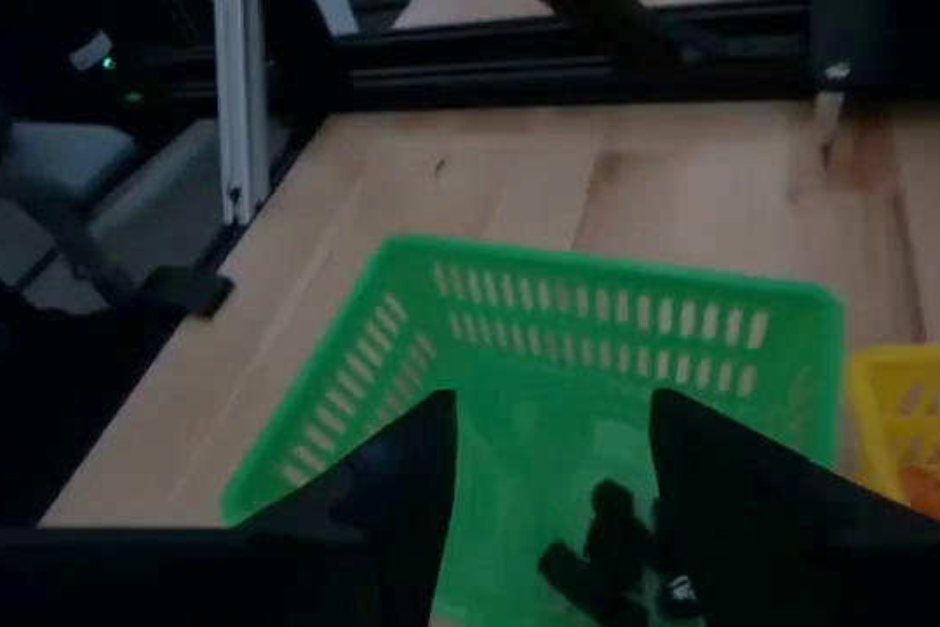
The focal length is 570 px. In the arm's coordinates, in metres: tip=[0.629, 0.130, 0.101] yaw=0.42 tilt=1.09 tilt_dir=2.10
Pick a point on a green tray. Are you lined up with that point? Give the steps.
Green tray: at (549, 331)
Where the gripper would land if lowered vertically: (590, 562)
Offset right in the image ≈ -0.006 m
Offset up in the image ≈ 0.075 m
Image right, in the arm's axes = (cos(yaw), sin(yaw)) = (cos(0.42), sin(0.42)) = (0.913, 0.408)
Image up, in the arm's axes = (-sin(yaw), cos(yaw)) = (-0.408, 0.913)
Move = offset right × image right + offset up × image up = -0.006 × (0.913, 0.408) + 0.075 × (-0.408, 0.913) = (-0.036, 0.066) m
New position = tip + move = (0.629, 0.130) + (-0.036, 0.066) = (0.593, 0.196) m
Distance to move = √((-0.036)² + 0.066²) = 0.075 m
Lined up (within 0.02 m)? 0.075 ≥ 0.02, so no
